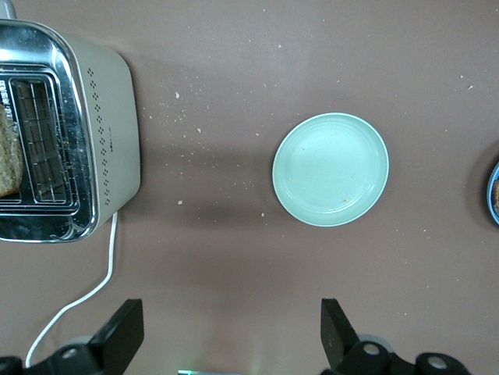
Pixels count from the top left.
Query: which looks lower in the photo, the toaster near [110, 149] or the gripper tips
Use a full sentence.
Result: The gripper tips are lower in the photo.
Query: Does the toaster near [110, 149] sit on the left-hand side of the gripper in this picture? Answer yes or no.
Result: yes
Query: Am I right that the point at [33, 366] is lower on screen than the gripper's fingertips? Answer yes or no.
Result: Yes.
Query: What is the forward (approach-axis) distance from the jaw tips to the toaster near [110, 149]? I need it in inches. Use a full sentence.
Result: The approach-axis offset between the TCP and the toaster near [110, 149] is 9.2 in.
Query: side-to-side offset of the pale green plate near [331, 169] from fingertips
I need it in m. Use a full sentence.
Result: The horizontal offset in the image from the tool tip to the pale green plate near [331, 169] is 0.150 m right.
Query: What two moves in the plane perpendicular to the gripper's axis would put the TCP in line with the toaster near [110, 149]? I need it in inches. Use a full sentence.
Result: The sideways and vertical offset from the gripper's axis to the toaster near [110, 149] is 6.8 in left and 3.8 in up.
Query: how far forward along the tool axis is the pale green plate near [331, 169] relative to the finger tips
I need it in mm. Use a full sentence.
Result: Looking down the gripper's axis, the fingertips are behind the pale green plate near [331, 169] by 375 mm.
